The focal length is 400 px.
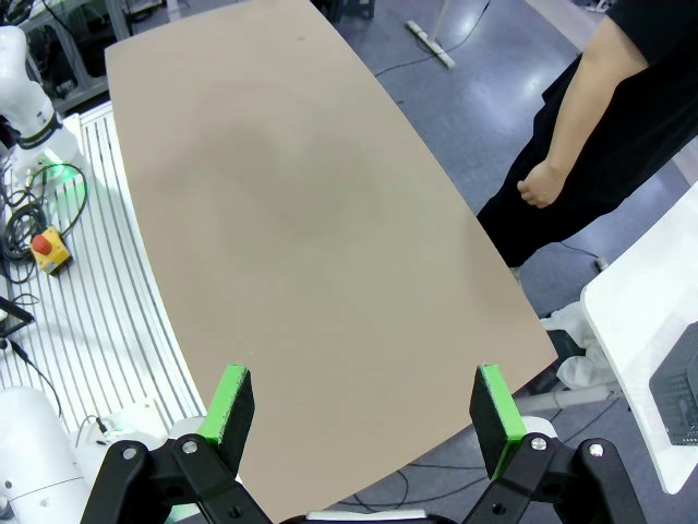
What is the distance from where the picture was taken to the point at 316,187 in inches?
28.76

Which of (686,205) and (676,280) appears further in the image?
(686,205)

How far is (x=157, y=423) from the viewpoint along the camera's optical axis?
655 millimetres

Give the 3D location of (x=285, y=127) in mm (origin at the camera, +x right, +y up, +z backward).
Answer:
(-134, 295, -773)

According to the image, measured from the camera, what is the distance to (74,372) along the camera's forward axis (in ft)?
2.186

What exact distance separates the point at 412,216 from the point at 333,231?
0.511 ft

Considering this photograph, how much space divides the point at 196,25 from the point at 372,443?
1.079 m

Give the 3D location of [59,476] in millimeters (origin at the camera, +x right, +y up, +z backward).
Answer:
(-312, -220, -298)

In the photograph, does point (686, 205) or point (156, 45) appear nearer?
point (156, 45)

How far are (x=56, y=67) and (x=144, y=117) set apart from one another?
1731 mm

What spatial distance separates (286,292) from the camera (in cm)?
65.1

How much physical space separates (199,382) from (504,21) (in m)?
3.357

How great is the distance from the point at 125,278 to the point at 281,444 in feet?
1.607

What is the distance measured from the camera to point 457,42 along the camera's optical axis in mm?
2365

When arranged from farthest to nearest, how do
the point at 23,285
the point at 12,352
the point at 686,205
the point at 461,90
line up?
the point at 461,90, the point at 686,205, the point at 23,285, the point at 12,352

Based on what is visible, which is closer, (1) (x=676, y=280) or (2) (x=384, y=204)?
(2) (x=384, y=204)

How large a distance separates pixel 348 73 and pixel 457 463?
1433mm

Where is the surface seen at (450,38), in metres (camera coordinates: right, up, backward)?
(0.701, 1.616, -2.373)

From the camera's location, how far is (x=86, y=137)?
0.865 m

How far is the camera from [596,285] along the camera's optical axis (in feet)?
2.482

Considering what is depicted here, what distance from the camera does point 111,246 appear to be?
0.775 m

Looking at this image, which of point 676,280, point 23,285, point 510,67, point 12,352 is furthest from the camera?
point 510,67

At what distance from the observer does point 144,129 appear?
732mm
